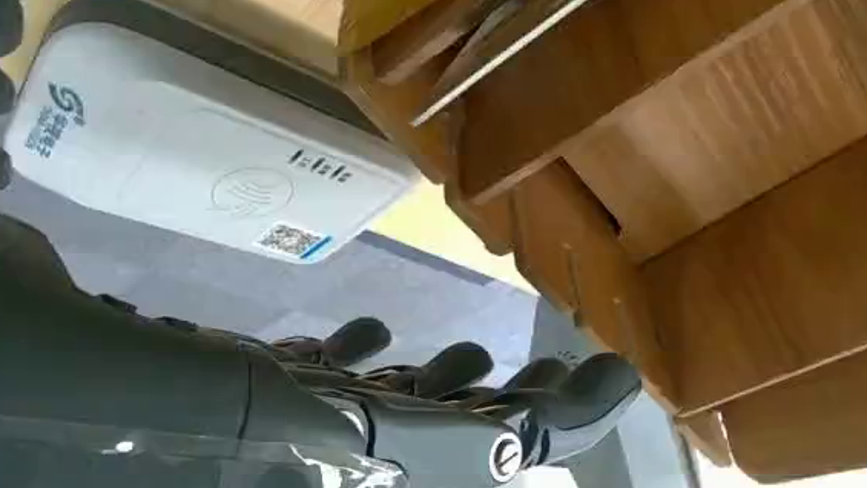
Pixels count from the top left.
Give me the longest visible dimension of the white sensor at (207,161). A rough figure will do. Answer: Roughly 12 centimeters at its longest.
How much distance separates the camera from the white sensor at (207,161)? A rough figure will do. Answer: Around 22 centimeters.
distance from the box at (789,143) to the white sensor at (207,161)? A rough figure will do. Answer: That's roughly 18 centimeters.
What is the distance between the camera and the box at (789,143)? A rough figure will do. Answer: Estimated at 18 centimeters.
